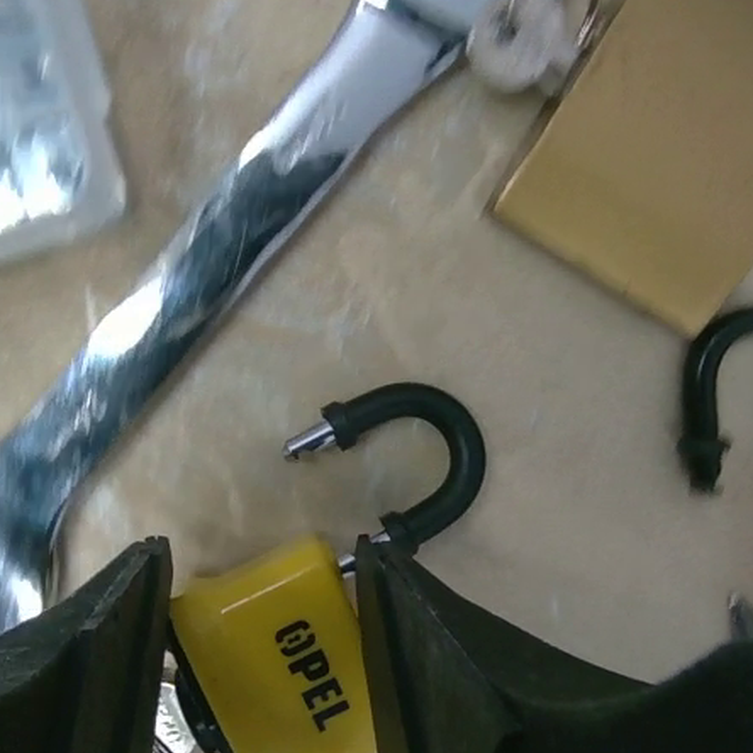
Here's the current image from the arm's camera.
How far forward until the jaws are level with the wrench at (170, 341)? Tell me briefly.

Around 0.042 m to go.

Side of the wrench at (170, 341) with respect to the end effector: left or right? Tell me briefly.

Left for the wrench at (170, 341).

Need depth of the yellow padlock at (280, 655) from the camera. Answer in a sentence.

It's about 0.139 m away.

